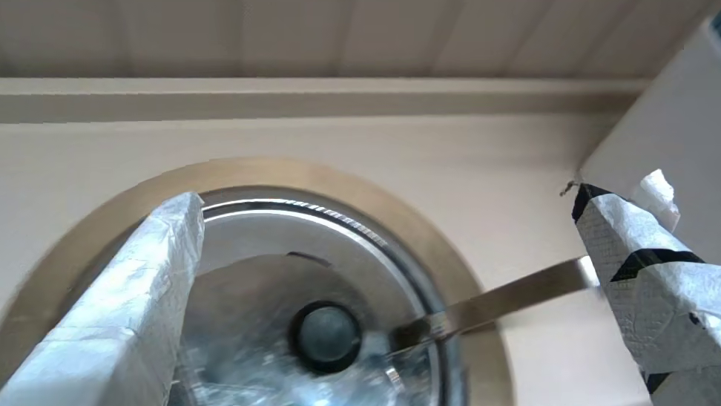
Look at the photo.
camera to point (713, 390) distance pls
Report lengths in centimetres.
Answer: 7.3
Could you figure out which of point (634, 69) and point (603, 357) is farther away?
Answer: point (634, 69)
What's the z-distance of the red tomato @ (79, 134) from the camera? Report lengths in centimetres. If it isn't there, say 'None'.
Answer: None
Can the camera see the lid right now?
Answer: Yes.
